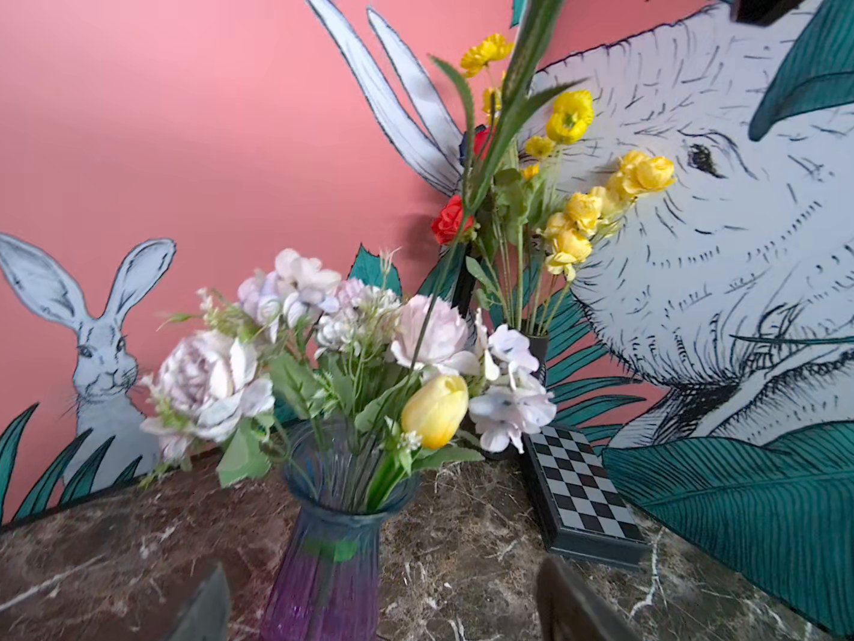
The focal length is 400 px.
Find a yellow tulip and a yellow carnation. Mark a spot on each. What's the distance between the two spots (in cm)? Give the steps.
Yellow tulip: pixel (435, 409), depth ≈ 22.6 cm
Yellow carnation: pixel (539, 146), depth ≈ 70.3 cm
Offset across the image ≈ 44.0 cm
Depth offset = 70.3 − 22.6 = 47.7 cm
Straight-line distance = √(offset across the image² + depth offset²) = √(44.0² + 47.7²) = 64.9 cm
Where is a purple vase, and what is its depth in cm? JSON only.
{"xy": [319, 627], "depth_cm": 30.9}
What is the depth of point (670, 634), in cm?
46.8
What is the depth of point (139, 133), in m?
0.406
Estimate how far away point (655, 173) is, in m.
0.523
